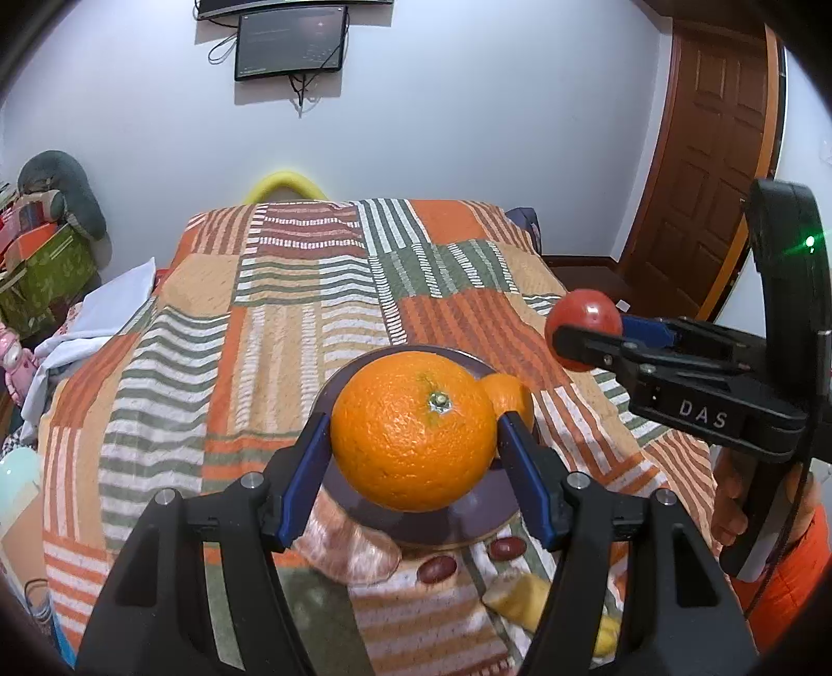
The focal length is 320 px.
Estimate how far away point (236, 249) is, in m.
0.420
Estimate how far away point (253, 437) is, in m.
0.230
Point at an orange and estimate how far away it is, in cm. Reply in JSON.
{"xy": [414, 423], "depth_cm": 9.8}
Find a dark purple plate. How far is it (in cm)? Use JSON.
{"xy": [481, 512], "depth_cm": 20.9}
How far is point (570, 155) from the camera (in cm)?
137.2
